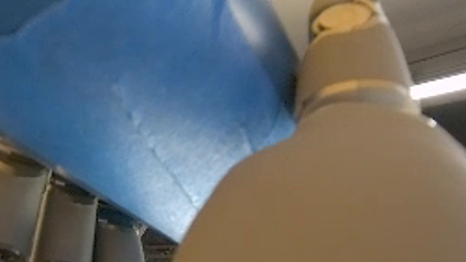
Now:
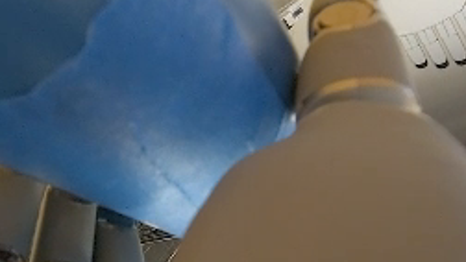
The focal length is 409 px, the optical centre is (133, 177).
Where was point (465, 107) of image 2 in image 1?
[431, 11]
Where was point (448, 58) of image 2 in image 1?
out of view
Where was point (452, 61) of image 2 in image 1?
out of view
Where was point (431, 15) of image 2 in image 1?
out of view
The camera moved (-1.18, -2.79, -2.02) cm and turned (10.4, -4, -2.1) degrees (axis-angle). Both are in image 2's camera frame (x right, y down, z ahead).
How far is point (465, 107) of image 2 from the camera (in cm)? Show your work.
Same point in image 1: (431, 11)
Lens distortion: small, but non-square pixels can throw off triangulation
Depth ≈ 349.4 cm
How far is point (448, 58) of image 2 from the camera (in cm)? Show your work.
Same point in image 1: out of view, so can't triangulate
Depth ≈ 338.7 cm
